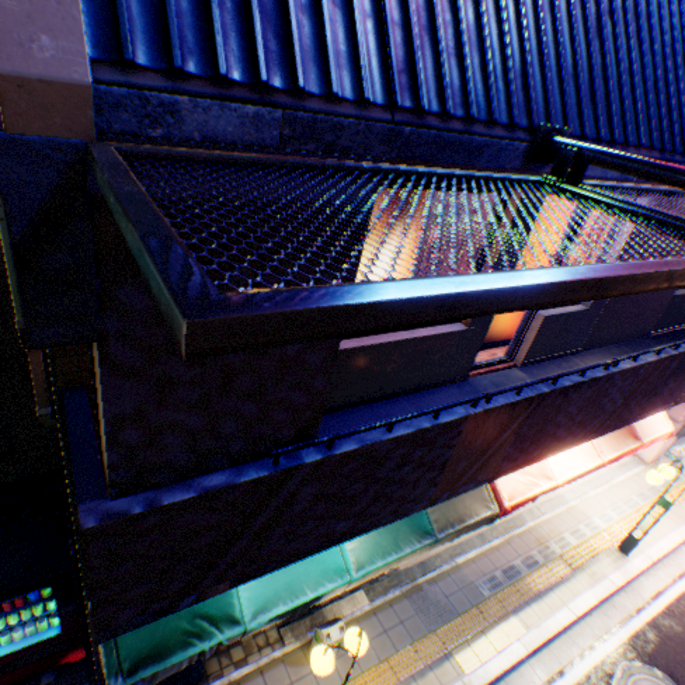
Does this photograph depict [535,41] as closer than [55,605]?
Yes

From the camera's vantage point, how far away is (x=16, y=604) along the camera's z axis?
5.17m

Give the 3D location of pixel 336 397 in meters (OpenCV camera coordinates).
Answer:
(-0.09, 0.60, 4.92)

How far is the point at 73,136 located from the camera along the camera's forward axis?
134cm

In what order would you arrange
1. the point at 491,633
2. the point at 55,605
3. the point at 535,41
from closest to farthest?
1. the point at 535,41
2. the point at 55,605
3. the point at 491,633

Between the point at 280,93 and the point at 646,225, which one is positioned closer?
the point at 280,93

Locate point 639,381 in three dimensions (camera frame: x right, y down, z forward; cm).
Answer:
(346, 45, 560)

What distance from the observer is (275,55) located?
1.73 m

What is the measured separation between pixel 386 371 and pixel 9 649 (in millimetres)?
5835

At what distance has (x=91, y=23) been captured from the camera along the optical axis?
137cm

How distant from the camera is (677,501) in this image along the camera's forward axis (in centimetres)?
1186

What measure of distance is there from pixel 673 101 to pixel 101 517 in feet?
15.7

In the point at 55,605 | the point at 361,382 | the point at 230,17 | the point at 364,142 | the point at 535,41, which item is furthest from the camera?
the point at 55,605

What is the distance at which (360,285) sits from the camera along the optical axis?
0.83 metres

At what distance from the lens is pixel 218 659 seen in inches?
259

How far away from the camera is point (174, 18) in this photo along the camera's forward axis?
4.89ft

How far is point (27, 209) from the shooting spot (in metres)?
1.37

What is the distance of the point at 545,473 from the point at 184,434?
6584 millimetres

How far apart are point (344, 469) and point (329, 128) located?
2.25m

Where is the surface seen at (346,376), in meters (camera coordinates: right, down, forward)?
(0.02, 0.36, 4.81)

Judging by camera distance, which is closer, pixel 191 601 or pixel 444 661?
pixel 191 601

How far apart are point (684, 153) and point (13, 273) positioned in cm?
563

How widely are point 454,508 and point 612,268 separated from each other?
571 cm
